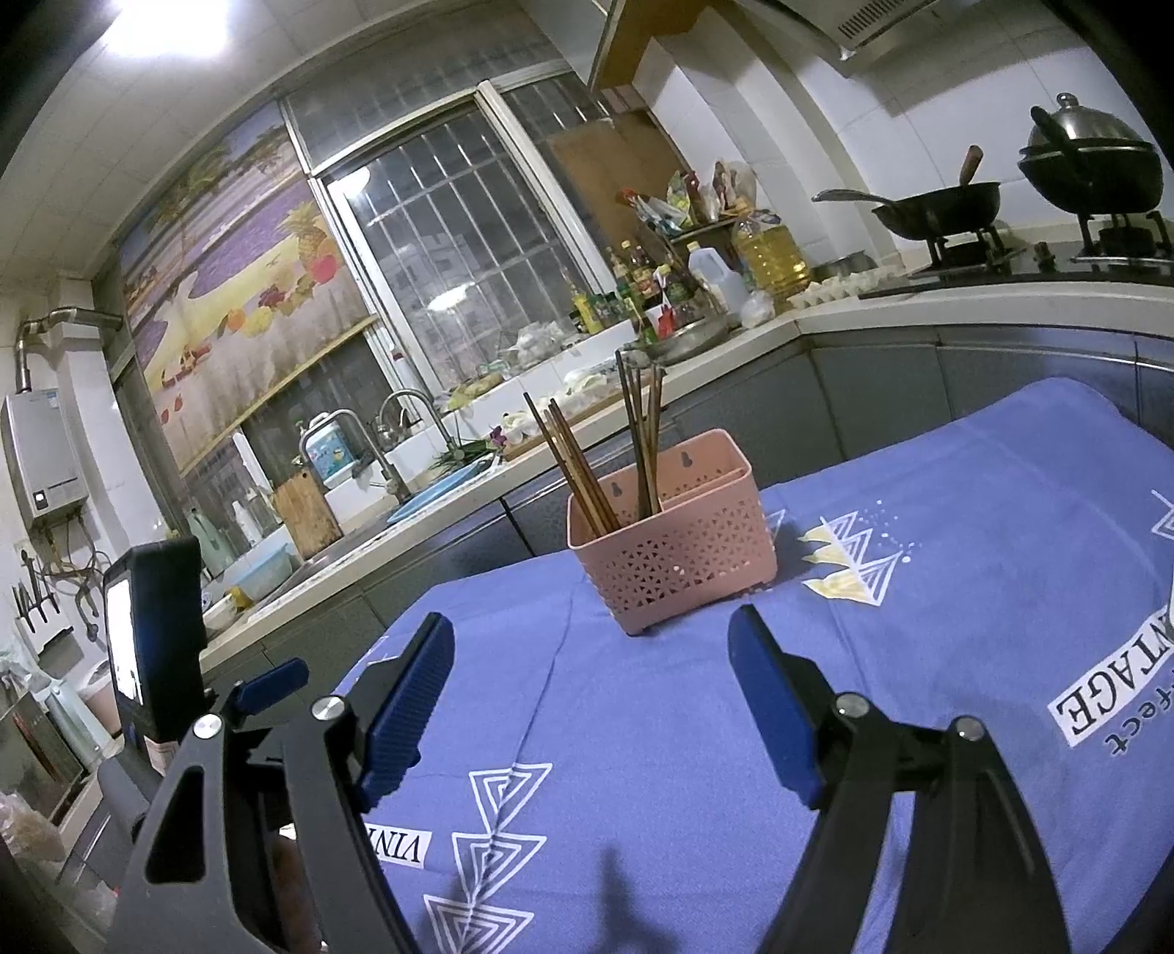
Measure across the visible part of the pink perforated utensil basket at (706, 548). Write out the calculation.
Real size ~ 15.6 cm
Edge pixels: (583, 567), (759, 498)
Size in pixels = sqrt((759 - 583)**2 + (567 - 498)**2) = 189 px
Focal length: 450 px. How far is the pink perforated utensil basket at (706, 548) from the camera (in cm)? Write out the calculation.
Depth = focal length * real size / size in pixels = 450 * 15.6 / 189 = 37.1 cm
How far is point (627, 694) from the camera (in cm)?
33.9
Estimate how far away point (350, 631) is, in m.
0.90
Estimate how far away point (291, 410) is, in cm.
132.8
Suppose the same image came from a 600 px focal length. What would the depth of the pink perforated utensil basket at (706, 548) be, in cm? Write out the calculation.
Depth = focal length * real size / size in pixels = 600 * 15.6 / 189 = 49.5 cm
